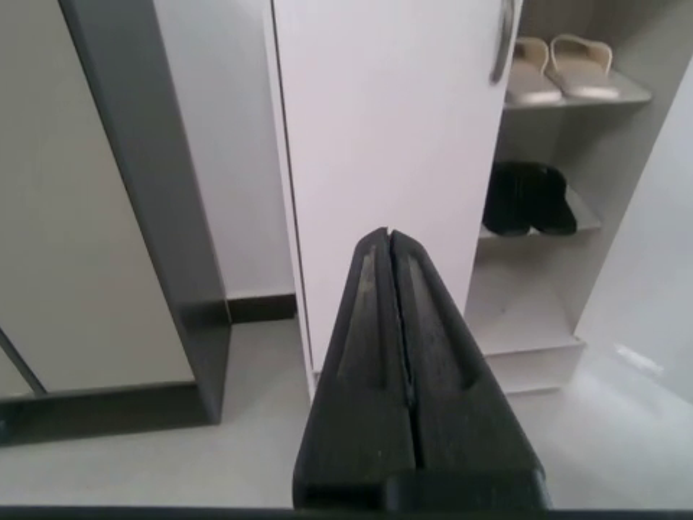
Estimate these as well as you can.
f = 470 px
Measured in 3D, the distance from pixel [158, 332] to pixel [674, 325] is 0.753 meters.
Measured in 3D, the distance from pixel [609, 136] to pixel [305, 166] is 0.476 meters.
Measured in 3D, the distance from pixel [566, 54] to pixel [173, 130] is 0.583 meters.
